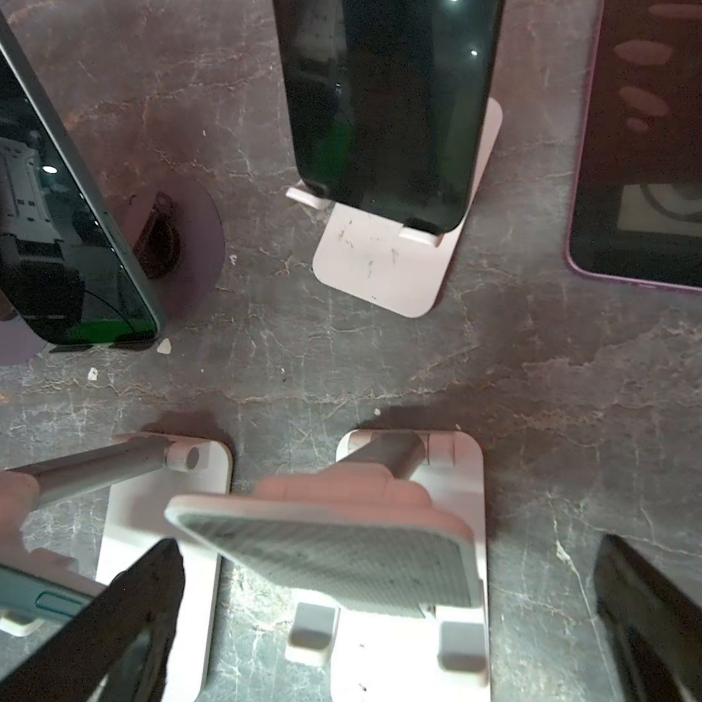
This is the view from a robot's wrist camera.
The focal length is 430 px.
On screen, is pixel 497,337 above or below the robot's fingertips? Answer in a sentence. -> Pixel 497,337 appears above the robot's fingertips in the 2D image.
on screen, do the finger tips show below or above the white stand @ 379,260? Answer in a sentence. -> The finger tips appear below the white stand @ 379,260 in the image.
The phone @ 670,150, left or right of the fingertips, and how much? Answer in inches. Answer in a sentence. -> The off-center distance of the phone @ 670,150 from the gripper centerline is 4.9 in right.
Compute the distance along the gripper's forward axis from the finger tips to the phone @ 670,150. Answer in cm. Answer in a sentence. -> Moving straight along its axis, the tool tip reaches the level of the phone @ 670,150 after 14.0 cm.
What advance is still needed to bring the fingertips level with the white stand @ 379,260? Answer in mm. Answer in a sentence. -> The axial distance from the jaws to the white stand @ 379,260 is 141 mm.
